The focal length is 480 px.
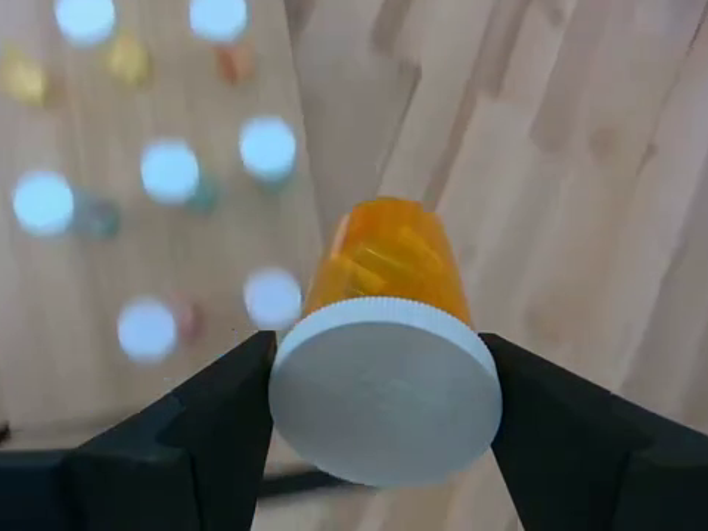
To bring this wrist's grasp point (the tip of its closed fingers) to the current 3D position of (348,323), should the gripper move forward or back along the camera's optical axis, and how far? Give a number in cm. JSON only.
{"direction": "back", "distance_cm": 2.6}

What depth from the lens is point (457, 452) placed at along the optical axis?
3.63 inches

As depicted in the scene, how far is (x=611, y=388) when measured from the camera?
0.354 metres

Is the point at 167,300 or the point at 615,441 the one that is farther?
the point at 167,300

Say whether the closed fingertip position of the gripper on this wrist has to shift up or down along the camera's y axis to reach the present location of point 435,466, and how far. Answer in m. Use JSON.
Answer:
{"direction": "down", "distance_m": 0.020}

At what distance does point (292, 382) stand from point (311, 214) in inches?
7.93

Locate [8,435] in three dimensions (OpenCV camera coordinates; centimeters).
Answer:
(-19.8, 9.8, 26.1)

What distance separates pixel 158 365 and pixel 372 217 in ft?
0.648

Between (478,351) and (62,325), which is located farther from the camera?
(62,325)

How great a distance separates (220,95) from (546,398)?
25.8 centimetres

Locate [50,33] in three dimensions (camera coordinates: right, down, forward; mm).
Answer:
(-174, -133, 265)

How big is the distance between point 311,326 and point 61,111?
26.0cm

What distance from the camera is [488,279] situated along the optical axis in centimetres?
34.3

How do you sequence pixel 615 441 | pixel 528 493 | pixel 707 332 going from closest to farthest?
pixel 615 441, pixel 528 493, pixel 707 332

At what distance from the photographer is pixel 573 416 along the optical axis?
0.069 meters

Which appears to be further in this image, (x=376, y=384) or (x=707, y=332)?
(x=707, y=332)

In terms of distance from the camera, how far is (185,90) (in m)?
0.274

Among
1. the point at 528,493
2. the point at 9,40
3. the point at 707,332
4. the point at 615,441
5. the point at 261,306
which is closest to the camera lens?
the point at 615,441

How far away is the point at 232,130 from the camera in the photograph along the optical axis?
0.277 meters

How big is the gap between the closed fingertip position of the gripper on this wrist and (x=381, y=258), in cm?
2.2

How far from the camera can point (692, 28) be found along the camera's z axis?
0.362 metres

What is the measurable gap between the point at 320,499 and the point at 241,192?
0.705 feet

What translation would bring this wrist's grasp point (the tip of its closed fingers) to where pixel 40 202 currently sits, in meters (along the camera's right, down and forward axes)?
(-0.146, -0.048, 0.097)

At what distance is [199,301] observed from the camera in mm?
274

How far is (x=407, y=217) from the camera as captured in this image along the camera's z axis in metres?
0.129

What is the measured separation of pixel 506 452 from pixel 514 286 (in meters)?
0.270

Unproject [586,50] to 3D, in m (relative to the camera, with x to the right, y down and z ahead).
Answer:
(0.168, -0.156, 0.353)
